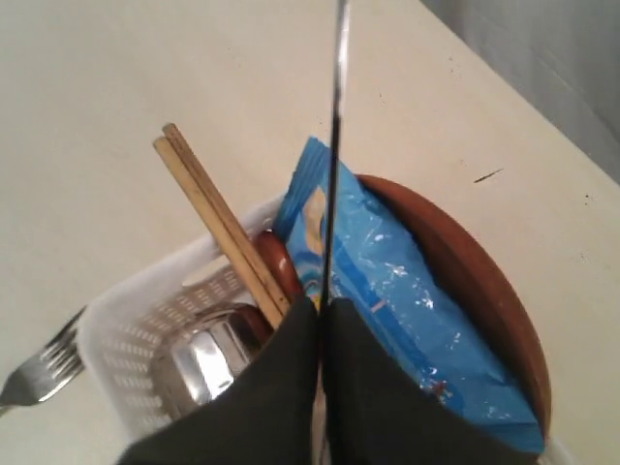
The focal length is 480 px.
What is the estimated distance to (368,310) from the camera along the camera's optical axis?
18.9 cm

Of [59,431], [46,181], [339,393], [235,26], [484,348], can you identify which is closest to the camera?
[339,393]

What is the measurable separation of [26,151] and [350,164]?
0.724 feet

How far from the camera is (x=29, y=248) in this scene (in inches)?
12.00

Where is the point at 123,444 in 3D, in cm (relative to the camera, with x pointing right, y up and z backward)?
(-10.4, -12.9, -27.0)

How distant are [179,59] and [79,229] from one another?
14.3cm

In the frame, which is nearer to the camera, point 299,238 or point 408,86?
point 299,238

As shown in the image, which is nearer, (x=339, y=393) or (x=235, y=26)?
(x=339, y=393)

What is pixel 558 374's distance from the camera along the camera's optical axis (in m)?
0.29

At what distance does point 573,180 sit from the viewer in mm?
341

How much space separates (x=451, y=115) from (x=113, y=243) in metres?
0.25

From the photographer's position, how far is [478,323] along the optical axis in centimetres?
17.6

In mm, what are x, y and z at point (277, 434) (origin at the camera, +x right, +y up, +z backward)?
(-4, -28, -60)

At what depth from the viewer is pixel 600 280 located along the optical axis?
31.7 centimetres

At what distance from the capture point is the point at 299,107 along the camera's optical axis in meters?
0.35

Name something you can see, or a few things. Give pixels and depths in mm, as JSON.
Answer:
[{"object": "reddish-brown spoon", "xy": [274, 261], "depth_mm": 223}, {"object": "steel mug", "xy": [208, 353], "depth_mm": 229}, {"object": "round brown plate", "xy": [483, 300], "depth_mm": 167}]

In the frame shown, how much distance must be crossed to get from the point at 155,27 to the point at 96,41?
0.04m

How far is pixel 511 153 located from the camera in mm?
346
